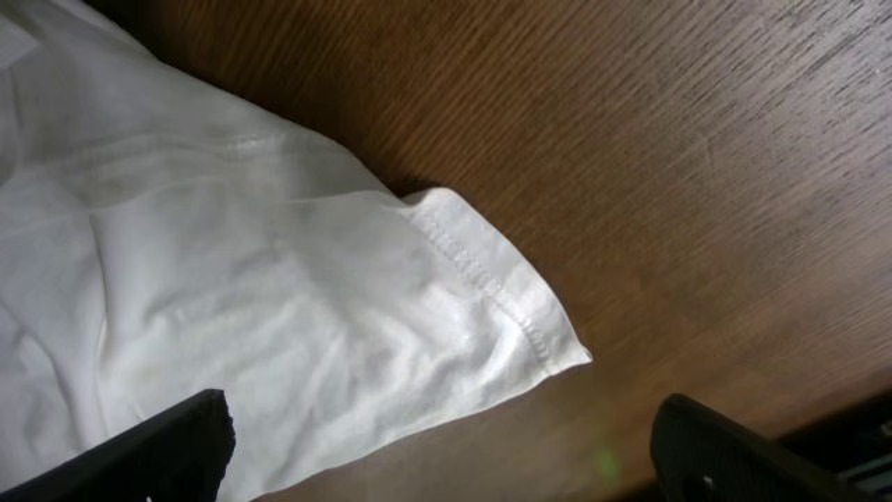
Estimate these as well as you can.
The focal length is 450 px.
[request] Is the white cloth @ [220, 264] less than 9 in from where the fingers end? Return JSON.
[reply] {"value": true}
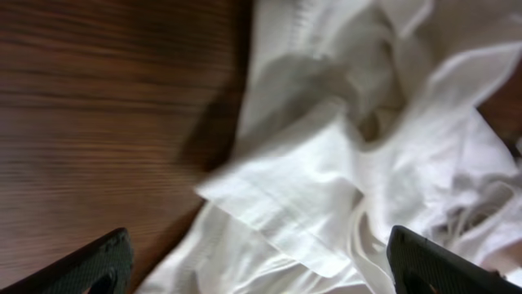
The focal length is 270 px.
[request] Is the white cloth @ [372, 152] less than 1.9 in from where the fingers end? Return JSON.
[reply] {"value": false}
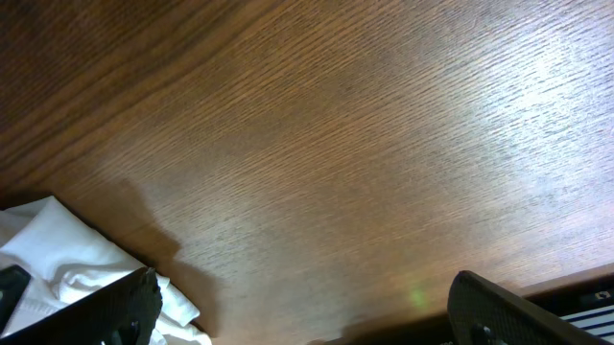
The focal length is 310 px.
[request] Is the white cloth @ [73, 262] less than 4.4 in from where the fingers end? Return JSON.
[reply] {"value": false}
